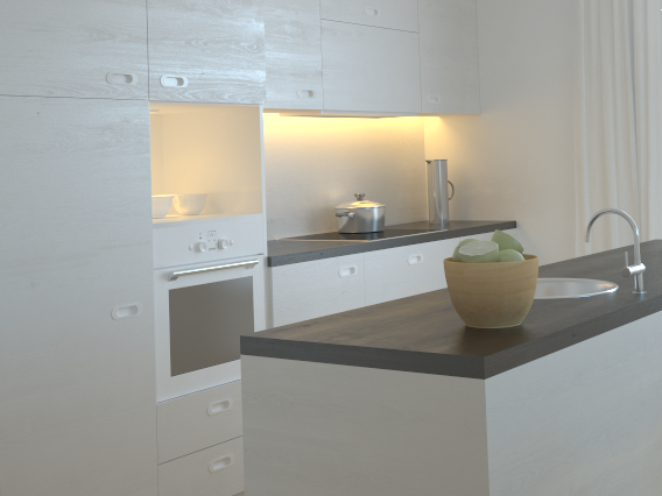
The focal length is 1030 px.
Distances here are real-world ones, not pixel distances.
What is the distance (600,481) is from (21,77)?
2.07 meters

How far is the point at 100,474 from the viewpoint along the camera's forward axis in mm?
3520

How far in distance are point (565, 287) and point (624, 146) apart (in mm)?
2449

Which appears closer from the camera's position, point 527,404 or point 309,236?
point 527,404

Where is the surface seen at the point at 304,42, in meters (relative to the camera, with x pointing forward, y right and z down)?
(4.54, -0.12, -0.91)

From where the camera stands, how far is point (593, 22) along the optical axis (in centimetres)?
519

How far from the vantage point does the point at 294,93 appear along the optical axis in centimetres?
450

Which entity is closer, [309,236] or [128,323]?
[128,323]

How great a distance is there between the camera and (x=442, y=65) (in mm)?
5425

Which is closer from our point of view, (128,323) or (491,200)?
(128,323)

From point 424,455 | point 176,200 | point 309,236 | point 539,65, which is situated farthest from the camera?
point 539,65

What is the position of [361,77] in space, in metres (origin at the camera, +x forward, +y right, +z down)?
(4.88, 0.15, -0.81)

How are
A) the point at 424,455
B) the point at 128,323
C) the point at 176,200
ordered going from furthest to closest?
the point at 176,200, the point at 128,323, the point at 424,455

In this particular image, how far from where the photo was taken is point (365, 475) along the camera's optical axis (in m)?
2.08

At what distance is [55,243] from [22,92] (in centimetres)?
48

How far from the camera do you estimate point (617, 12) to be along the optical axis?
5101 millimetres

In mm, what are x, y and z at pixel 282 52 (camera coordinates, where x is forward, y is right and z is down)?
(4432, -212, -843)

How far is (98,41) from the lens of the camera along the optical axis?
3426 mm

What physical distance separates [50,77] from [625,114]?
301 centimetres

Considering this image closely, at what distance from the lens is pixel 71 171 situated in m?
3.37

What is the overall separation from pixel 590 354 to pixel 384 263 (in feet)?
8.19

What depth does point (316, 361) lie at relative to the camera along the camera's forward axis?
213cm

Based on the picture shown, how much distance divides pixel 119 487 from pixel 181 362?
1.51ft
